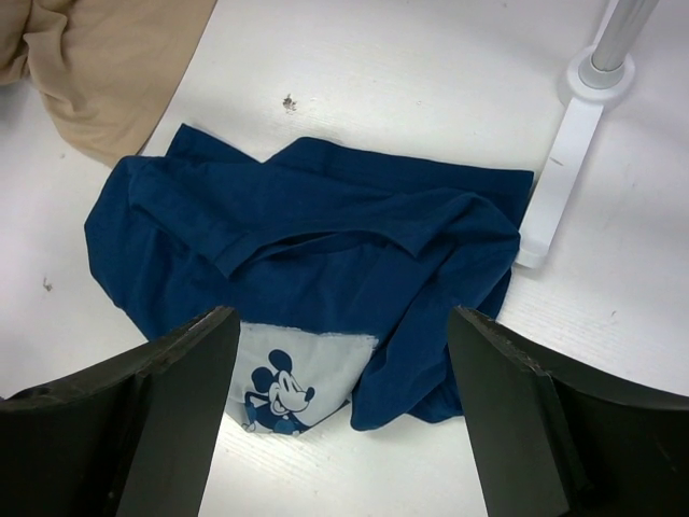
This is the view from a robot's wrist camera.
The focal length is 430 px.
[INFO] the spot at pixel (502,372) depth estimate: 0.098 m
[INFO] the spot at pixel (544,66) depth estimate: 0.412 m
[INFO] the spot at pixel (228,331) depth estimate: 0.140 m
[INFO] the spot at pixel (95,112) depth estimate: 0.515 m
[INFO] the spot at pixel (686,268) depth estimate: 0.360 m
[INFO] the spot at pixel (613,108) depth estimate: 0.389 m
